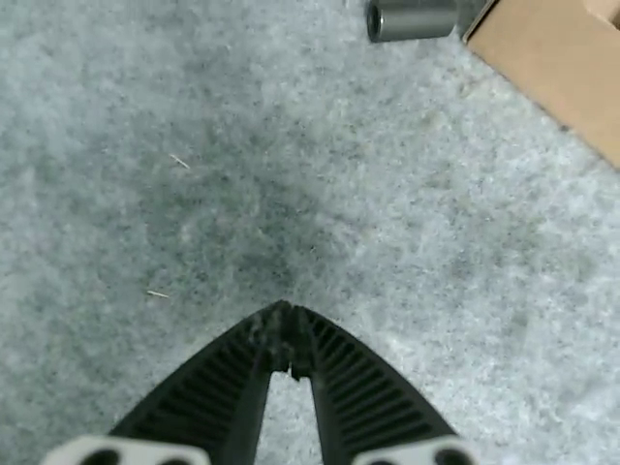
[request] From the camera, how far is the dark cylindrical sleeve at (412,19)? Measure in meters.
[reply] about 0.182 meters
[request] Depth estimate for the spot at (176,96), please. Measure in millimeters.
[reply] about 171 millimeters
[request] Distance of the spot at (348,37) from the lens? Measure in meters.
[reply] about 0.189 meters
